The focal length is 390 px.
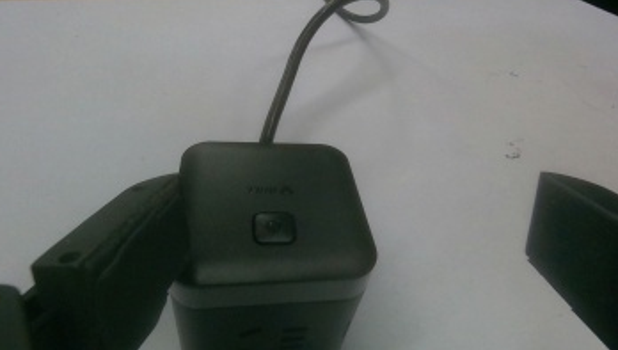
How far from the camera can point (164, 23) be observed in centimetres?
33.7

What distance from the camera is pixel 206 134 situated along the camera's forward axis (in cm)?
24.0

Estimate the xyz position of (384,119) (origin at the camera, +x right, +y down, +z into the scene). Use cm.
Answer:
(5.4, -3.9, 27.2)

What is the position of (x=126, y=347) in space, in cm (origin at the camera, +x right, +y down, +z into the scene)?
(-3.0, 2.8, 6.5)

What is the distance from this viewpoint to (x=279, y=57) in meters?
0.32

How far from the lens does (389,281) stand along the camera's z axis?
0.18m

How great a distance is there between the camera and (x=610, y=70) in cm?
39.0

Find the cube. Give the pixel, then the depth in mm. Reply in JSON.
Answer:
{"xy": [276, 246], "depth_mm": 113}

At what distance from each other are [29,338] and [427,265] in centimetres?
16.8

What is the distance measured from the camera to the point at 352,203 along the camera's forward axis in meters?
0.13

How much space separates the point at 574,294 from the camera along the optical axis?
0.256ft

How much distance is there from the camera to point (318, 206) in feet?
0.41

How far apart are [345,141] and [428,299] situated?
11.3 centimetres

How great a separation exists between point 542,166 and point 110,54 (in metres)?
0.32

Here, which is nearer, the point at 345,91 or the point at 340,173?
the point at 340,173

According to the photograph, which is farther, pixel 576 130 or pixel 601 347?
pixel 576 130

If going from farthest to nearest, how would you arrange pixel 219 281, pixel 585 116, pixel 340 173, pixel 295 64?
1. pixel 585 116
2. pixel 295 64
3. pixel 340 173
4. pixel 219 281

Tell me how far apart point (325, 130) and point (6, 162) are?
0.18m
